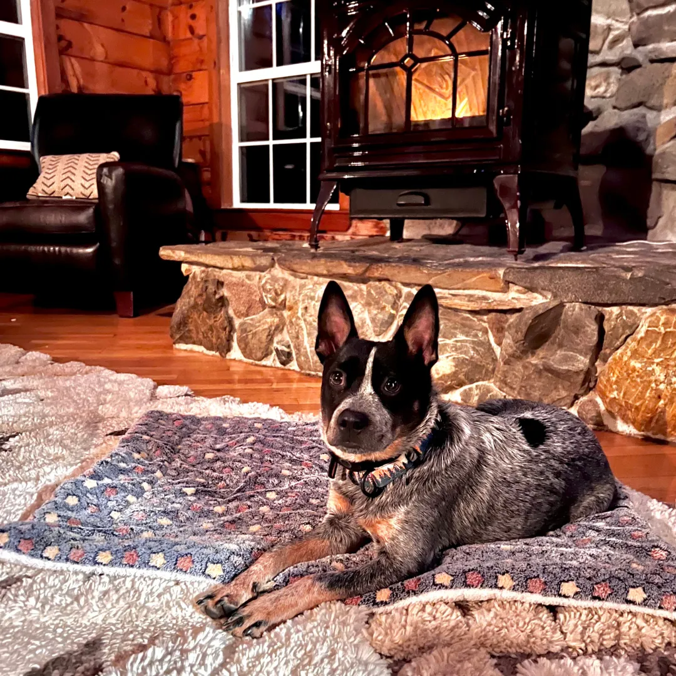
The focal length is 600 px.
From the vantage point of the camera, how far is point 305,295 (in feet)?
9.35

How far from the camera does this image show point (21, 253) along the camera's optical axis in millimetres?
3830

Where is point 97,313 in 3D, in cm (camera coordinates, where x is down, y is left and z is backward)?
(-16, 163, -409)

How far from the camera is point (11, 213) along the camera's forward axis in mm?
3822

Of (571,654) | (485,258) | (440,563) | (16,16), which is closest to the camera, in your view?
(571,654)

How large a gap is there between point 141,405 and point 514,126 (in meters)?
1.83

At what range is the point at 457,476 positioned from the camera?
1.38m

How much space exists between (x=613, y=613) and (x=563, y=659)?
6.8 inches

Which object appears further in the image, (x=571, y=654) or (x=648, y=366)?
(x=648, y=366)

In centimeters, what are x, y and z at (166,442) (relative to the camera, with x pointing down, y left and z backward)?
(35, 57, -200)

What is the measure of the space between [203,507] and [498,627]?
2.65 feet

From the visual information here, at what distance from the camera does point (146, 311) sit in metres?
4.20

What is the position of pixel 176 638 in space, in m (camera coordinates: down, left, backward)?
(0.54, 0.29, -1.10)

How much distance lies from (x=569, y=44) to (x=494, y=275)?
1.16 meters

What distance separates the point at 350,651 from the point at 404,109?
89.0 inches

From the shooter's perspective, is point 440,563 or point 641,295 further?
point 641,295

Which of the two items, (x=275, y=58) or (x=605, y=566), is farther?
(x=275, y=58)

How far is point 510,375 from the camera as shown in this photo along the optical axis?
2.30m

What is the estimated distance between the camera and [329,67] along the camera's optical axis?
2.77 m

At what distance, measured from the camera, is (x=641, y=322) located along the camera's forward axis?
6.93 feet

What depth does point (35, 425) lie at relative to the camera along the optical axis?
85.1 inches

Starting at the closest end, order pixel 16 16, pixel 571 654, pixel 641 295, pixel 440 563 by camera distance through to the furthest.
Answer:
pixel 571 654, pixel 440 563, pixel 641 295, pixel 16 16

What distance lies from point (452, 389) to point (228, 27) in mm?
3908
